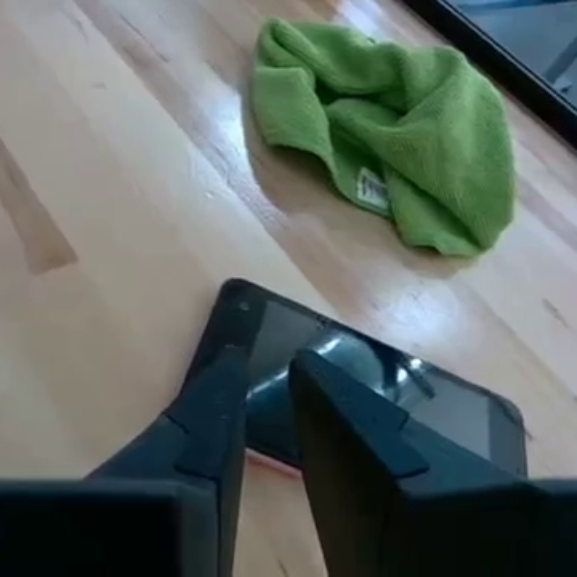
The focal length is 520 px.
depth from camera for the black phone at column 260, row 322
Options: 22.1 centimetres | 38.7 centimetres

22.1 centimetres

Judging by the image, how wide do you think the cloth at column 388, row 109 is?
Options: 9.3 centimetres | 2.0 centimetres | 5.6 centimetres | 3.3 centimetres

9.3 centimetres

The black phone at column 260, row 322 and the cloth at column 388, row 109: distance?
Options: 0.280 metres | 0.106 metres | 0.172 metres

0.172 metres

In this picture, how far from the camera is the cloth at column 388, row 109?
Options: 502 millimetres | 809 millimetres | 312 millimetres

312 millimetres

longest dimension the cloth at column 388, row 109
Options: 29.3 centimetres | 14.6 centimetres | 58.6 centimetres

14.6 centimetres

